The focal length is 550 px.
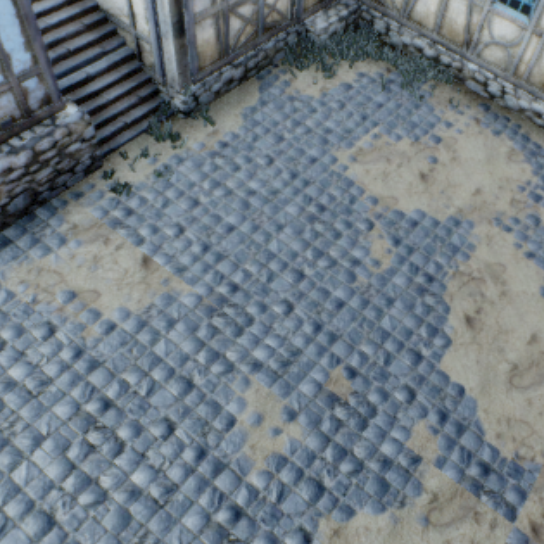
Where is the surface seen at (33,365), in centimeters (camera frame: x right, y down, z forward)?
(-278, 114, 695)

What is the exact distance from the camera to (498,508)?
5.97 m

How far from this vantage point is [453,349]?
23.7 feet

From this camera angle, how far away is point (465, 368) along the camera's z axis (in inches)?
277

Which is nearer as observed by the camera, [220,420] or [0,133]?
[220,420]

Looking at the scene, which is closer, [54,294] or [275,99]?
[54,294]

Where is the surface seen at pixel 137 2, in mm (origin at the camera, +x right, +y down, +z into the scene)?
(-1891, -3889, 8703)

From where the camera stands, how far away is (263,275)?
7.84 m

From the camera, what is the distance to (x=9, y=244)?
8006 millimetres

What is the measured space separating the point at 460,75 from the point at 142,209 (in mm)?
6620

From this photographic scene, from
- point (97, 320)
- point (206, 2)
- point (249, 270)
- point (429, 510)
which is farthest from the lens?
point (206, 2)

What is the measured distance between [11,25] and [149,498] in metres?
5.57

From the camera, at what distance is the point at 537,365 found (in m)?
7.10

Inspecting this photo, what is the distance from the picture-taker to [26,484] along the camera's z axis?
20.1 ft

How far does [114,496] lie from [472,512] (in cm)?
399

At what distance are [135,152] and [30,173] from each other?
170 centimetres

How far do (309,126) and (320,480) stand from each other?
6.05 m

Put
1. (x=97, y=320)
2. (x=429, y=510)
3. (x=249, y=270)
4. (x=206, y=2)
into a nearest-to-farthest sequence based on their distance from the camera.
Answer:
1. (x=429, y=510)
2. (x=97, y=320)
3. (x=249, y=270)
4. (x=206, y=2)

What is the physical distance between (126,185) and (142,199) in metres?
0.29

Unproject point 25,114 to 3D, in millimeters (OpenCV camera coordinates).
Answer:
(-3090, -1972, 7728)

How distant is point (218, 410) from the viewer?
6.65 m

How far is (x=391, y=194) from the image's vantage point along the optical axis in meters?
8.88

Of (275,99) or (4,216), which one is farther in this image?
(275,99)
